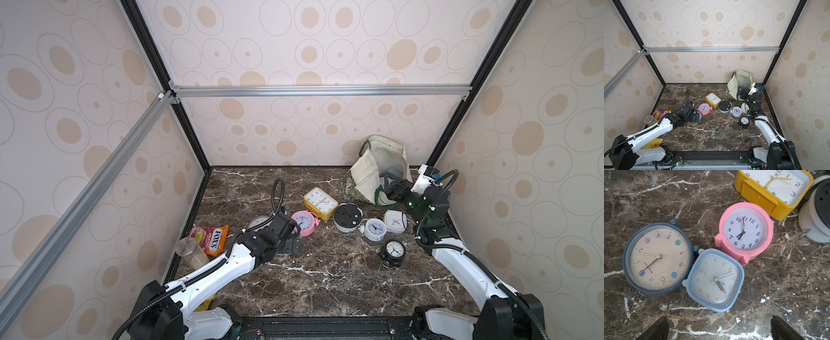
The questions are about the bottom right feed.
Estimate how much forward motion is left before the fingertips come level with the light blue square clock located at x=714, y=280.
The light blue square clock located at x=714, y=280: 88 mm.
side-to-side offset of the light blue square clock located at x=714, y=280 from fingertips
Maybe 8 mm to the left.
How far in front of the end effector tip, along its axis, is the dark blue round clock located at x=657, y=259?
112 mm along the approach axis.
Does the end effector need a leftward or rightward shift to align with the dark blue round clock located at x=657, y=259?
Confirmed: left.
